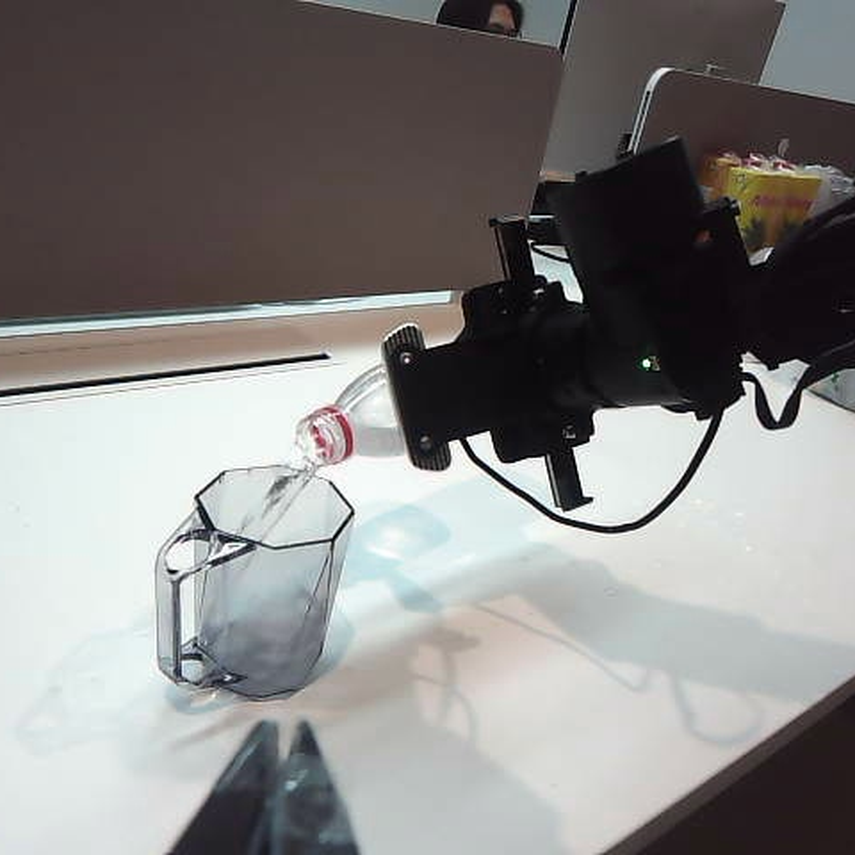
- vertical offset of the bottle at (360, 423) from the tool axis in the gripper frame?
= 5.8 in down
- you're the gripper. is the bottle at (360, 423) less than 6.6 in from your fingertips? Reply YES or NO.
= NO
